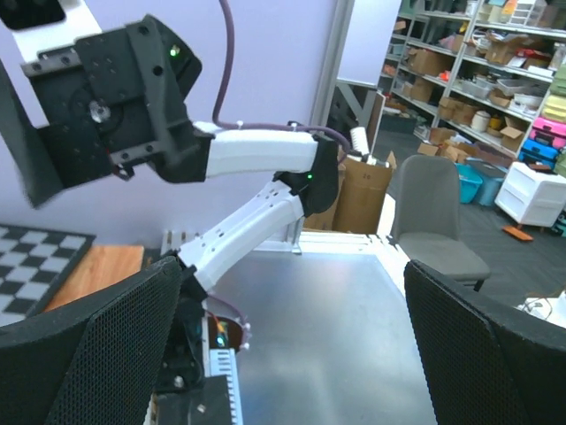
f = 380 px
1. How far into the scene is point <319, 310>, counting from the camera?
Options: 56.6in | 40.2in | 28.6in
28.6in
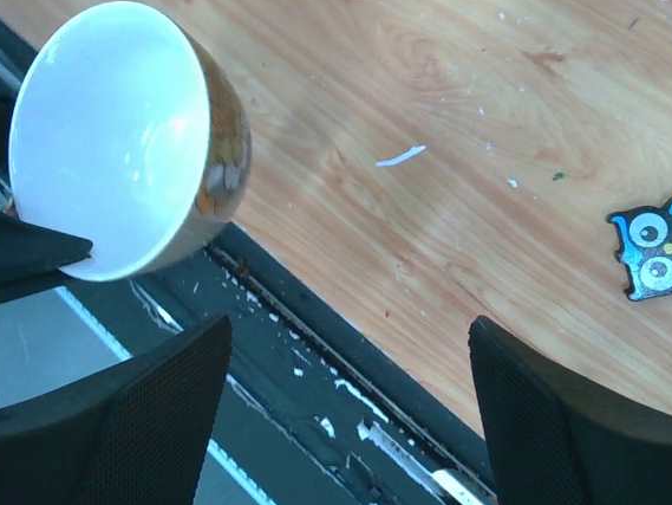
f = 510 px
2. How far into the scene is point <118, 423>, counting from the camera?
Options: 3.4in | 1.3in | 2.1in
3.4in
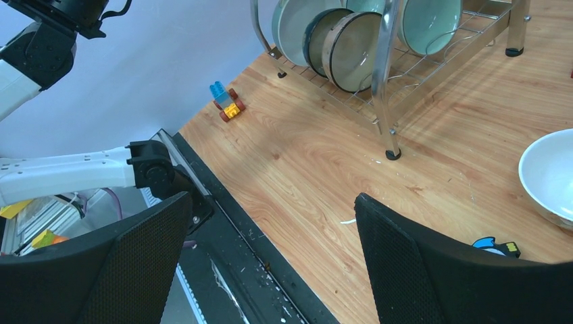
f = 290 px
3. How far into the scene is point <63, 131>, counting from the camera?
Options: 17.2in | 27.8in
27.8in
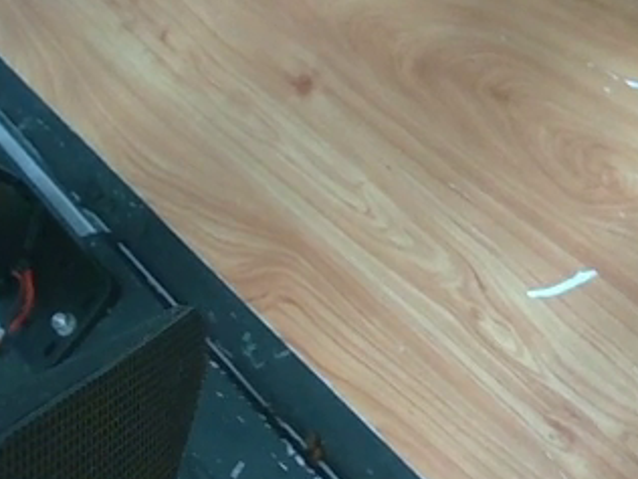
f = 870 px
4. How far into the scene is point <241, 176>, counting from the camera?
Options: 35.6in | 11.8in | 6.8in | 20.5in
20.5in
